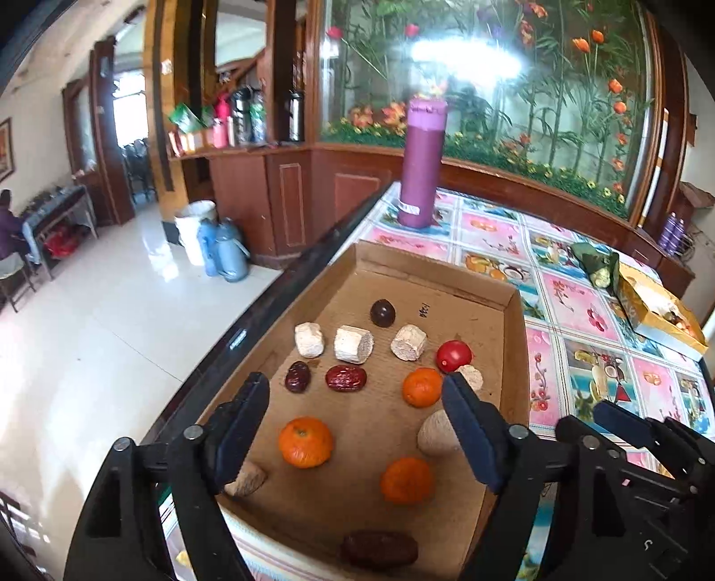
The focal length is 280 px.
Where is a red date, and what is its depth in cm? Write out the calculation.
Location: (341, 378)
Edges: (325, 378), (367, 378)
Size in pixels = 367 - 325 = 42 px
True size ≈ 3.3 cm
Depth = focal length * true size / size in pixels = 280 * 3.3 / 42 = 22.0 cm
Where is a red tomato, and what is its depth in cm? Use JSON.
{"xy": [455, 354], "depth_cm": 21.5}
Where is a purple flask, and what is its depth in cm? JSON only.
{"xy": [428, 114], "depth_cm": 32.8}
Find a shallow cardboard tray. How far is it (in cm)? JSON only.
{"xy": [306, 511], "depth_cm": 13.9}
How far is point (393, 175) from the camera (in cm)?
121.5
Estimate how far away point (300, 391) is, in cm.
20.6
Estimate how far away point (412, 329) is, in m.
0.23
